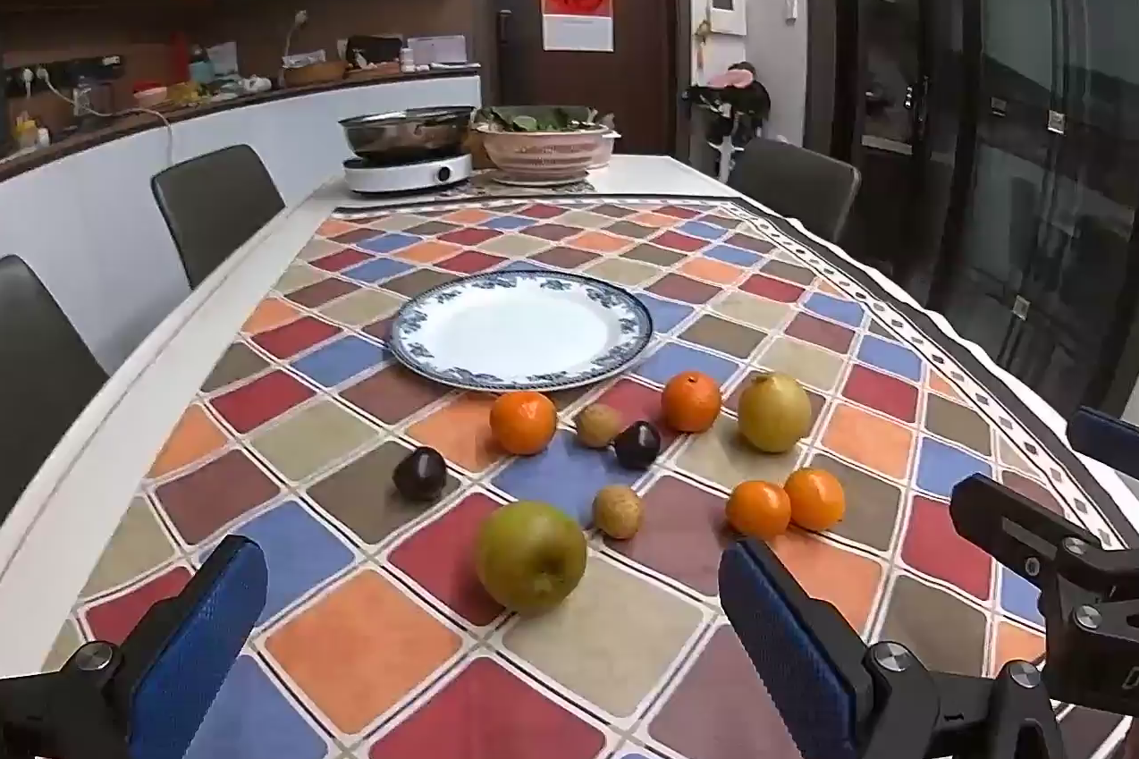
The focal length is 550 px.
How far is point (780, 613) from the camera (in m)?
0.079
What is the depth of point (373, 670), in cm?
20.9
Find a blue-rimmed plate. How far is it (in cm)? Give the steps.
Location: (516, 328)
Edge pixels: (389, 333), (651, 327)
Apparent size = sqrt((651 - 389)**2 + (333 - 327)**2) = 262 px
True size ~ 21.5 cm
Distance = focal length * true size / apparent size = 550 * 21.5 / 262 = 45.1 cm
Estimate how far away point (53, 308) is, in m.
0.679
